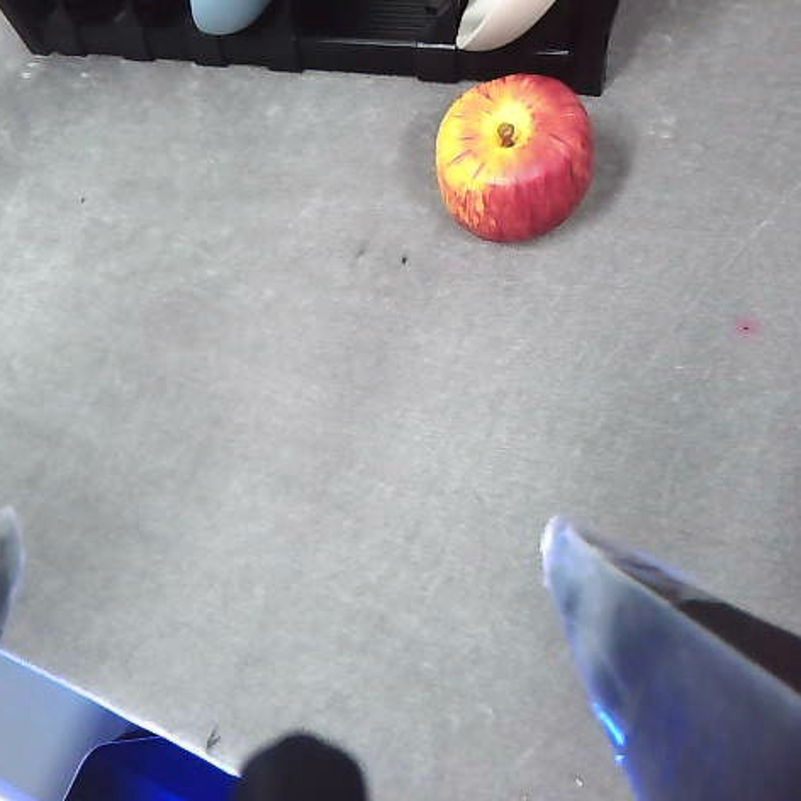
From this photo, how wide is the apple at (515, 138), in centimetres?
That'd be about 7 centimetres.
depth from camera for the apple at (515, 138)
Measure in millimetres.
339 millimetres.
